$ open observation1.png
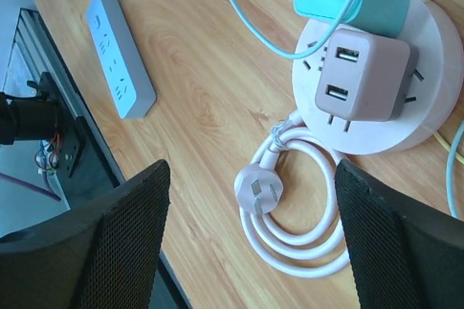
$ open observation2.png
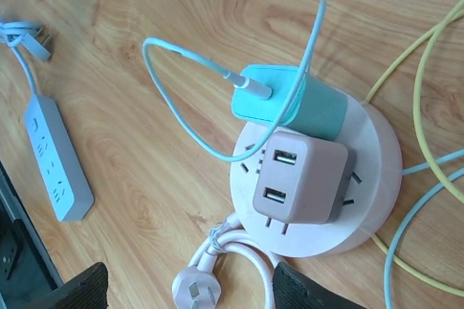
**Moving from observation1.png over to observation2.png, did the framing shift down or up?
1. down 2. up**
2.

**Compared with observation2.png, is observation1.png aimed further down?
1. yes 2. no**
1.

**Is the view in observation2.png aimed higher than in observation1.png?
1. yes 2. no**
1.

